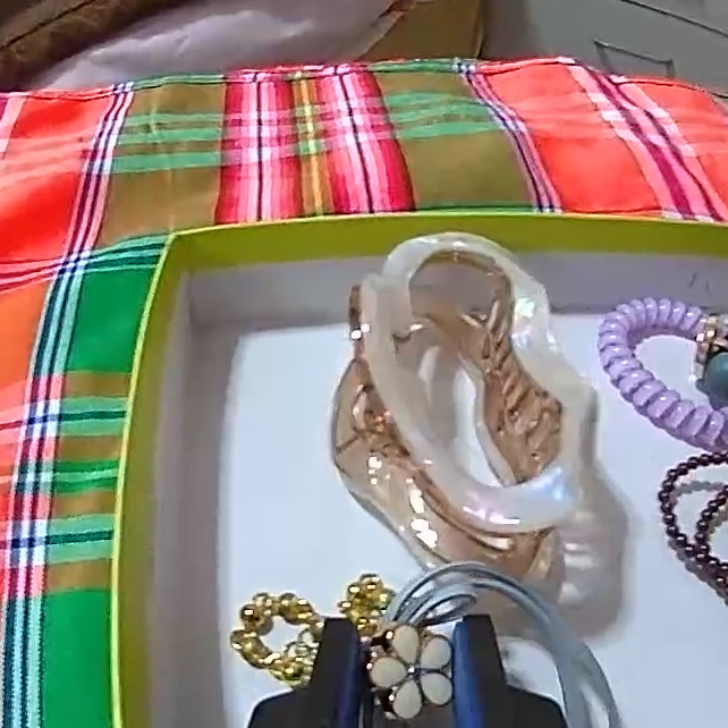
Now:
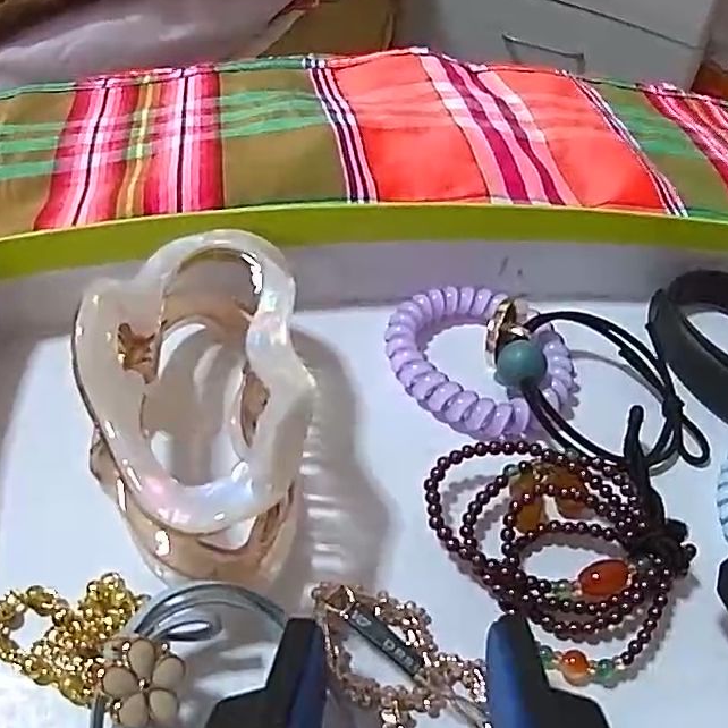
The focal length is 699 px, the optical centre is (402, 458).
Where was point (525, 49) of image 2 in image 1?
[617, 55]
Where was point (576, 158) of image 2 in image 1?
[726, 174]
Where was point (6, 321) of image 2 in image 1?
[204, 313]
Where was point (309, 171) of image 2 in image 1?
[493, 177]
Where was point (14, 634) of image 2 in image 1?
[264, 639]
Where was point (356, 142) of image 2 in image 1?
[532, 150]
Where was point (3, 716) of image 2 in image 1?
hidden
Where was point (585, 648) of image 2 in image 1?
out of view
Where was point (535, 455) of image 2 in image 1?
out of view
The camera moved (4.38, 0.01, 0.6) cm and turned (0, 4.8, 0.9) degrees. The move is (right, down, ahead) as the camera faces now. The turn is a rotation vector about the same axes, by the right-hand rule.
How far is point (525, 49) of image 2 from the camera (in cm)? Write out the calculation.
Same point in image 1: (617, 55)
Lens distortion: too large to triangulate
Estimated depth ≈ 76.2 cm
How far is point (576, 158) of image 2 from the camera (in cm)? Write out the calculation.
Same point in image 1: (726, 174)
Lens distortion: too large to triangulate
Estimated depth ≈ 27.0 cm
